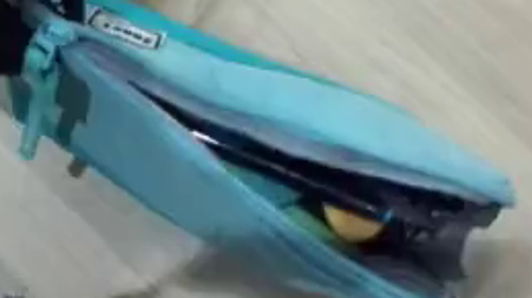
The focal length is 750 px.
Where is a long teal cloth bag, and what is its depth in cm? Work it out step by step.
Pixel: (128, 75)
Opposite edges: (23, 71), (463, 242)
Apparent span = √((463 - 23)² + (242 - 71)²) = 472 px
Actual span ≈ 19.4 cm
Distance from the camera = focal length × actual span / apparent span = 750 × 19.4 / 472 = 30.8 cm
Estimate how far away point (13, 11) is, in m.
0.28
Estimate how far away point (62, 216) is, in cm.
39.5
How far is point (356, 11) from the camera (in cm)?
38.1
